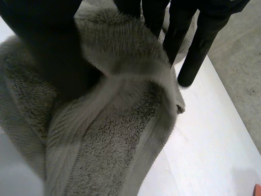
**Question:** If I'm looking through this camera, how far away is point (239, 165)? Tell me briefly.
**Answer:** Around 14.8 inches.

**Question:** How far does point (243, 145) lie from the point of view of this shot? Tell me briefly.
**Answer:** About 18.5 inches.

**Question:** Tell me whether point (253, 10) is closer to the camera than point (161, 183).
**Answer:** No.

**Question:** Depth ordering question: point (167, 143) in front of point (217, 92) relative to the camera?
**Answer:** Yes.

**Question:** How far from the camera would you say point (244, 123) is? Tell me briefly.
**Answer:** 23.7 inches, roughly.

